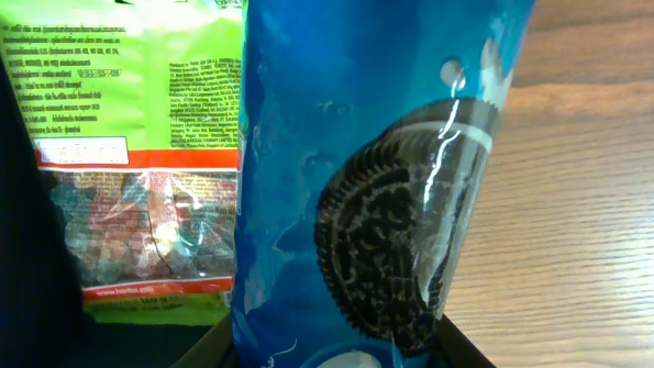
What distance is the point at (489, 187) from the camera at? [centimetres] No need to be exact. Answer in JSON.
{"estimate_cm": 20}

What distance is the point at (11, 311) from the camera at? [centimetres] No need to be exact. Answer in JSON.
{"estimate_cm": 17}

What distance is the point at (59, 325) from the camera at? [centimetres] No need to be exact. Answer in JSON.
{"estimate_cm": 19}

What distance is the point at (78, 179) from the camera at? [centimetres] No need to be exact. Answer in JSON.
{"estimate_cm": 17}

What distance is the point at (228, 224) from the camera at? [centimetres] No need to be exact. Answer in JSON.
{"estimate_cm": 17}

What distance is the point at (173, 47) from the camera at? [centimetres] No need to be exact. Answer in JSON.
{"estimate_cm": 16}

